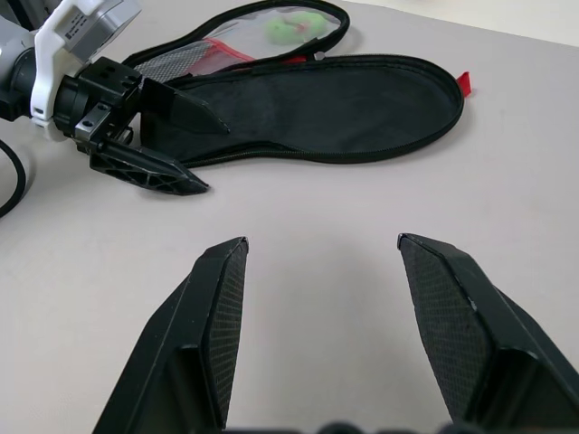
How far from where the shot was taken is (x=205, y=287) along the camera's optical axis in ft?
0.237

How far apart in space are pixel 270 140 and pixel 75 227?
15.3cm

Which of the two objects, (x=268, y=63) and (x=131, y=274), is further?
(x=268, y=63)

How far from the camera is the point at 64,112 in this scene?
23.9 centimetres

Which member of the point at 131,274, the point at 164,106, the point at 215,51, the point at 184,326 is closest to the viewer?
the point at 184,326

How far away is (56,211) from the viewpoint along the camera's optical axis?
260mm

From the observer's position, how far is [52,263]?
22.7 centimetres

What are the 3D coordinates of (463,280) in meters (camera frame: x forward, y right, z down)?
(0.071, 0.036, 0.013)

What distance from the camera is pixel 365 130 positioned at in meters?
0.279

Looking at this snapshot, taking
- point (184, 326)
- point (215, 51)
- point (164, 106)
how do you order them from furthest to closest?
point (215, 51) → point (164, 106) → point (184, 326)

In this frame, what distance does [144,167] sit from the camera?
9.48 inches

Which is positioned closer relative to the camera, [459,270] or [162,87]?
[459,270]

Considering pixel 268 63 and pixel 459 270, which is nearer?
pixel 459 270

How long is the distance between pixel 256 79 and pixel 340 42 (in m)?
0.124

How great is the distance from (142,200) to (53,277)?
0.243 ft

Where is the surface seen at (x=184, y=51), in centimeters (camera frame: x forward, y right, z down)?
(42.2, -12.0, -19.6)

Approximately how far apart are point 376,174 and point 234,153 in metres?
0.106

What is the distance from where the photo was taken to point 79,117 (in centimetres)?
23.9

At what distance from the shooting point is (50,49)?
0.216 metres

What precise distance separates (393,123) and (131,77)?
0.204 m

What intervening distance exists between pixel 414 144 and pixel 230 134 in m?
0.142

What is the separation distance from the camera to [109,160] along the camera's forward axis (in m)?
0.243

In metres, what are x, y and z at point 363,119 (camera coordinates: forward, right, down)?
(0.289, 0.063, -0.079)
